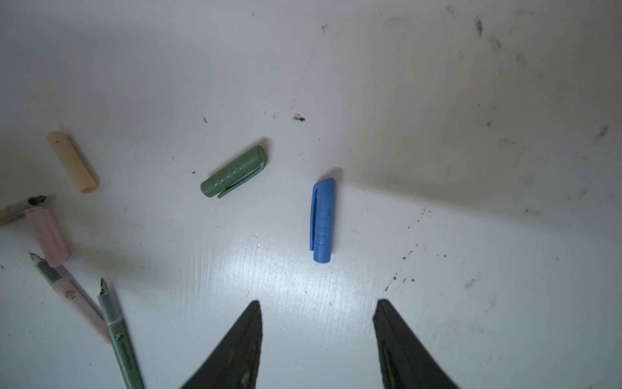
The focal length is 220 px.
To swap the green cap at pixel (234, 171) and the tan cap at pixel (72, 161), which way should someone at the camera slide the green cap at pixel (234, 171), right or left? Left.
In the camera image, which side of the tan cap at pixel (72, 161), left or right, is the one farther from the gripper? Left.
